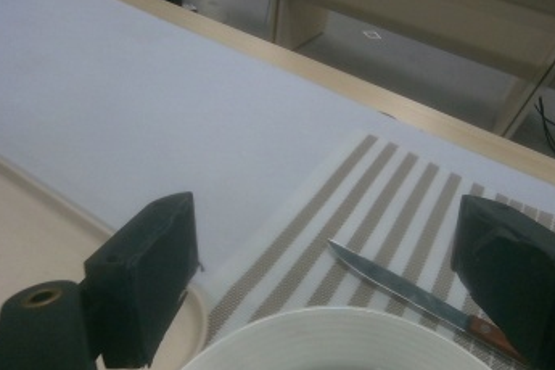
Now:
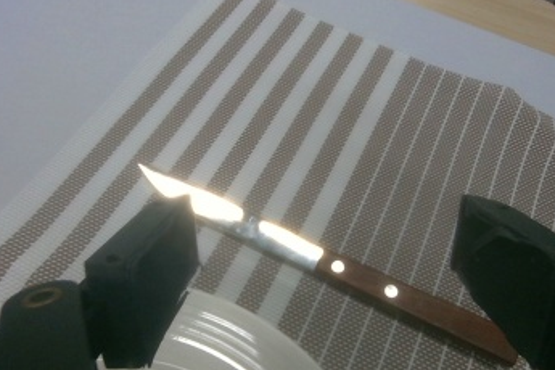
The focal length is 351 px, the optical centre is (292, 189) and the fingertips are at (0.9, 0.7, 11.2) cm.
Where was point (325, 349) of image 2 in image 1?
out of view
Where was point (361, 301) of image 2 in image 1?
[503, 361]
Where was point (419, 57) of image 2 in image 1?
[503, 193]
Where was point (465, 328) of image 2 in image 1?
out of view
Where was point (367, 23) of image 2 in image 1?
[463, 167]
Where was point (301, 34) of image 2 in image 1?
[418, 169]
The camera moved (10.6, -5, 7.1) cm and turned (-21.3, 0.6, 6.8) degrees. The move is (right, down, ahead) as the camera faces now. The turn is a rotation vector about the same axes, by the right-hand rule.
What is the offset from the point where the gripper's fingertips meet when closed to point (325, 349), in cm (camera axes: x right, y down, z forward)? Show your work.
In image 1: out of view, so can't triangulate
Estimated depth: about 16.3 cm
Right of the camera = (x - centre x) * depth / focal length = (325 - 292) * 16.3 / 351 = 1.5 cm
Down from the camera = (y - centre y) * depth / focal length = (349 - 189) * 16.3 / 351 = 7.4 cm
From the fingertips = (right, down, depth) - fingertips = (1.5, 7.4, 16.3) - (0.9, 0.7, 11.2) = (0.6, 6.7, 5.1) cm
Would the fingertips close on that exact spot? no
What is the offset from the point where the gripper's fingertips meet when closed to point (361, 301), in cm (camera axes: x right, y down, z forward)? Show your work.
In image 1: (503, 361)
Lens distortion: small
Corrected for the turn = (503, 361) rotated by (21.3, -0.6, -6.8) degrees = (490, 196)
Parallax in x = 490 - 361 = 129 px
Pixels from centre = 490 - 292 = 198 px
Depth = (focal length * move right - pixels from centre * move ahead) / parallax = (351 * 10.6 - 198 * 7.1) / 129 = (3720.6 - 1405.8) / 129 = 2314.8 / 129 = 17.9 cm
Right of the camera = (x - centre x) * depth / focal length = (361 - 292) * 17.9 / 351 = 3.5 cm
Down from the camera = (y - centre y) * depth / focal length = (301 - 189) * 17.9 / 351 = 5.7 cm
From the fingertips = (right, down, depth) - fingertips = (3.5, 5.7, 17.9) - (0.9, 0.7, 11.2) = (2.6, 5.0, 6.7) cm
Would the fingertips close on that exact spot? no
